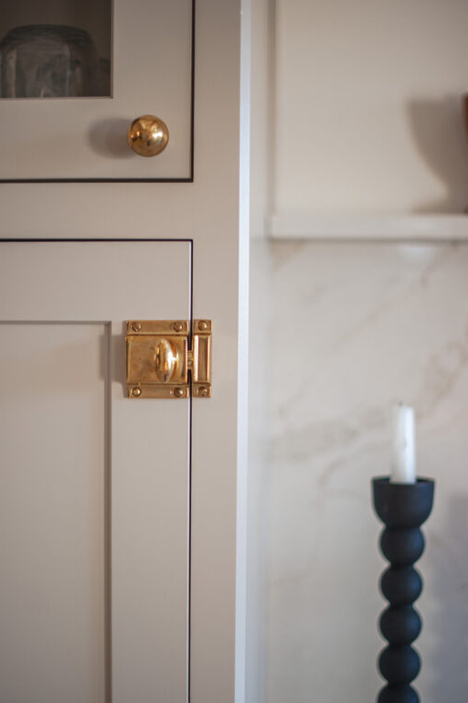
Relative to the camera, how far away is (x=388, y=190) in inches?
30.9

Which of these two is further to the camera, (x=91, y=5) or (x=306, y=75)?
(x=306, y=75)

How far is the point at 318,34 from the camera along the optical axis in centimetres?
78

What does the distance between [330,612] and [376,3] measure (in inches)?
28.6

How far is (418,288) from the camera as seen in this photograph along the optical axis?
0.79 m

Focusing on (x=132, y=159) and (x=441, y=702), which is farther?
(x=441, y=702)

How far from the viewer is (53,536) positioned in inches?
17.6

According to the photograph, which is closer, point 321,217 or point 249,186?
point 249,186

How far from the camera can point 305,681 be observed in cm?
80

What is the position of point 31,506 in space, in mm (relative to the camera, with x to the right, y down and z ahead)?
(-137, 105, 448)

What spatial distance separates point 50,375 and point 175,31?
0.78 feet

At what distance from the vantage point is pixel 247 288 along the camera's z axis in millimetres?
452

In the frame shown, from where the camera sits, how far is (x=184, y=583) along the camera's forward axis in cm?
44

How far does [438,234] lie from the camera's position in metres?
0.75

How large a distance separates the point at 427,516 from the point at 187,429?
34 centimetres

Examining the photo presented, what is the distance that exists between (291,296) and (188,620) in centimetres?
45

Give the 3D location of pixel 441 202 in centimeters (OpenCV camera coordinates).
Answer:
(24, -17, 78)

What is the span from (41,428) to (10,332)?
0.07 m

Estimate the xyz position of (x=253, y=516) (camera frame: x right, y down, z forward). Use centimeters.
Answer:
(2, 14, 56)

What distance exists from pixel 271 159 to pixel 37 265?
41 centimetres

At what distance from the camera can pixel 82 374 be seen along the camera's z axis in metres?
0.44
